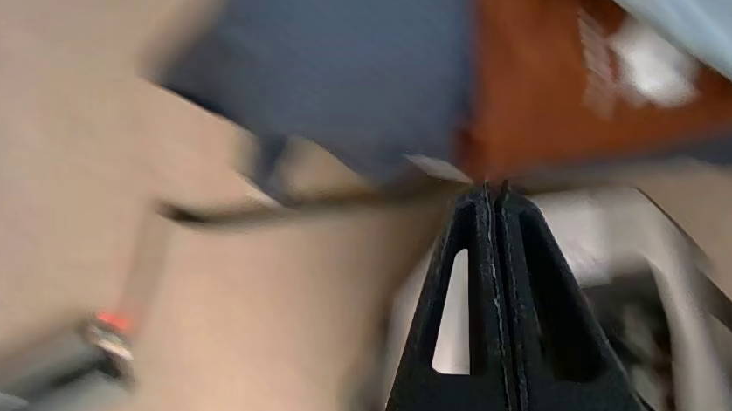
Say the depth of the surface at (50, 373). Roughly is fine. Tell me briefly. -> Its depth is about 95 cm.
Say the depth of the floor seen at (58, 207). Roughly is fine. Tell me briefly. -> Its depth is about 97 cm.
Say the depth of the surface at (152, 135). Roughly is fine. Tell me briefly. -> Its depth is about 98 cm.
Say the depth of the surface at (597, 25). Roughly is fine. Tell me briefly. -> Its depth is about 37 cm.
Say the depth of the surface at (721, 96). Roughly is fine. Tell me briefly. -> Its depth is about 37 cm.
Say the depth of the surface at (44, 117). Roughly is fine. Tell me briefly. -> Its depth is about 97 cm.
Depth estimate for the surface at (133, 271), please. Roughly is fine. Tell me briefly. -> About 98 cm.
